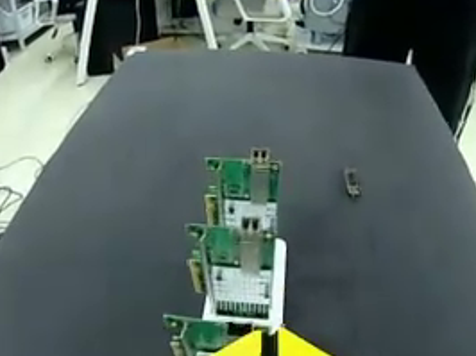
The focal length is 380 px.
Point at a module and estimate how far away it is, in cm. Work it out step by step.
Location: (242, 192)
Opposite edges: (208, 191), (278, 191)
Size in the image = 278 - 208 = 70 px
True size: about 6.3 cm
Depth = focal length * true size / size in the image = 380 * 6.3 / 70 = 34.2 cm
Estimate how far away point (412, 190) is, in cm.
50.9
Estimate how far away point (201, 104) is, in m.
0.65
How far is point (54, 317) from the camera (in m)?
0.35
